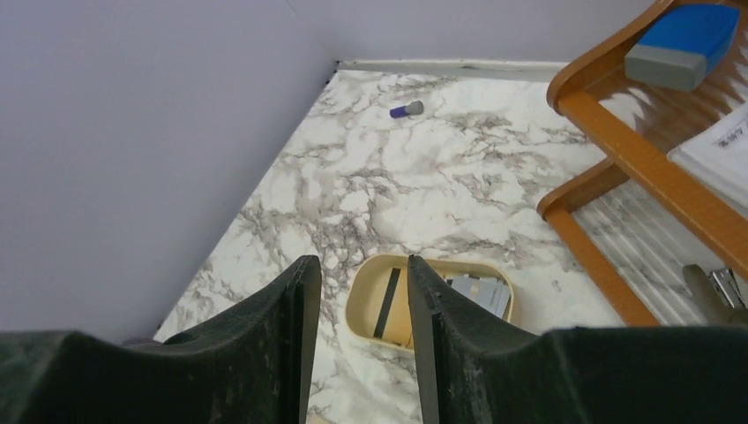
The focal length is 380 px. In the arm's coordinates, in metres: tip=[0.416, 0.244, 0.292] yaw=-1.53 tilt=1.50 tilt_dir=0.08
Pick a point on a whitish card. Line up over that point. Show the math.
Whitish card: at (482, 293)
Going straight down, the gripper lands at: (528, 388)
Offset right in the picture ~ -0.022 m
Offset up in the picture ~ 0.091 m
Picture right, in the arm's axes = (cos(yaw), sin(yaw)) = (cos(-1.53), sin(-1.53)) = (0.041, -0.999)
Picture up, in the arm's axes = (-sin(yaw), cos(yaw)) = (0.999, 0.041)
Move = offset right * picture right + offset up * picture up = -0.022 * (0.041, -0.999) + 0.091 * (0.999, 0.041) = (0.090, 0.026) m
Goal = tip + move = (0.416, 0.244) + (0.090, 0.026) = (0.506, 0.270) m
Distance to move = sqrt(0.090**2 + 0.026**2) = 0.094 m
Lined up to begin with (within 0.02 m)? 0.094 >= 0.02, so no
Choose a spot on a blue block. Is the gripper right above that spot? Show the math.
Blue block: at (684, 35)
Going straight down, the gripper lands at: (528, 388)
Offset right in the picture ~ 0.170 m
Offset up in the picture ~ 0.150 m
Picture right, in the arm's axes = (cos(yaw), sin(yaw)) = (cos(-1.53), sin(-1.53)) = (0.041, -0.999)
Picture up, in the arm's axes = (-sin(yaw), cos(yaw)) = (0.999, 0.041)
Move = offset right * picture right + offset up * picture up = 0.170 * (0.041, -0.999) + 0.150 * (0.999, 0.041) = (0.157, -0.164) m
Goal = tip + move = (0.416, 0.244) + (0.157, -0.164) = (0.573, 0.080) m
Distance to move = sqrt(0.157**2 + (-0.164)**2) = 0.227 m
Lined up (within 0.02 m)? 0.227 >= 0.02, so no
